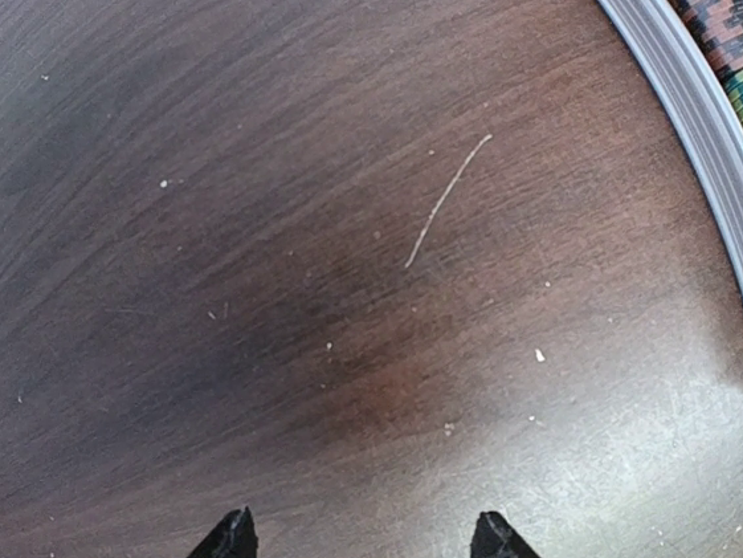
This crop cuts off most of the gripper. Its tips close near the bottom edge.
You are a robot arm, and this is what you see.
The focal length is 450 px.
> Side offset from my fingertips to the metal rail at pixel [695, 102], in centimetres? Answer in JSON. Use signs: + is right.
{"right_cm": 11.4}
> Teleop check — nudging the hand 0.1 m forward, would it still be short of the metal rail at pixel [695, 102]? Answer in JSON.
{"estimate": false}
